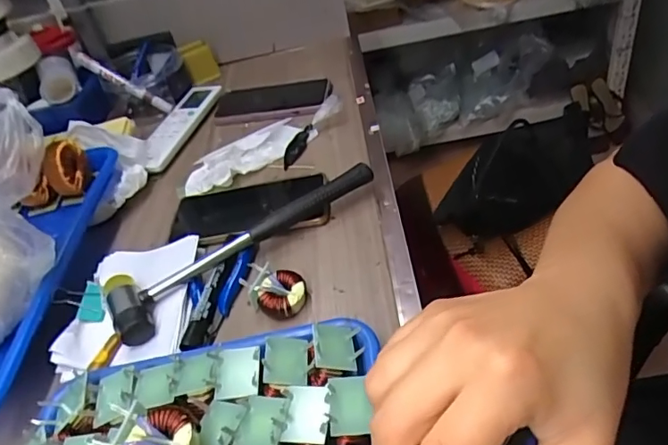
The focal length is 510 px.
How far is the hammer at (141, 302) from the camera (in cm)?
48.3
